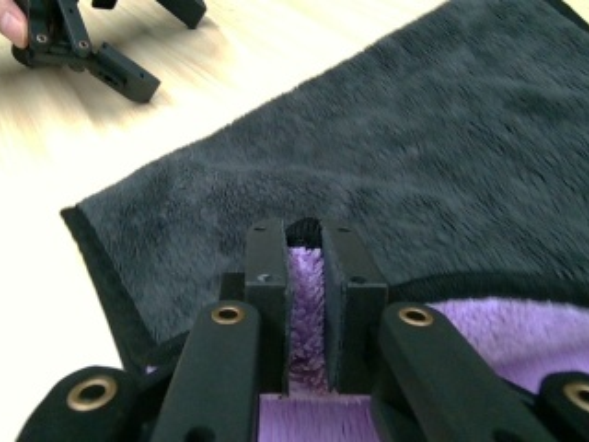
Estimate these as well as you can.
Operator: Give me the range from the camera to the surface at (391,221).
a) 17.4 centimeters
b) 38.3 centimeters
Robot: a
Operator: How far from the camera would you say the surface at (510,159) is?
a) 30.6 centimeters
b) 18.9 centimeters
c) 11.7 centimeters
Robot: b
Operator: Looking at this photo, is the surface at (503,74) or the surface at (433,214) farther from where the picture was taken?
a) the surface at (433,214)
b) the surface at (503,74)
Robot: b
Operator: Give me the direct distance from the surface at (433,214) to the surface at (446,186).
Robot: 1.7 centimeters.
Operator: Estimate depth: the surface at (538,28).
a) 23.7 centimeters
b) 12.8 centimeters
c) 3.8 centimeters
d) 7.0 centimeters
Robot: a
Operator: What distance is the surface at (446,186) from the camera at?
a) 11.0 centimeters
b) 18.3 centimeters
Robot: b
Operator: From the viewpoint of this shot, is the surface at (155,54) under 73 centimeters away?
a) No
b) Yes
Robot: b
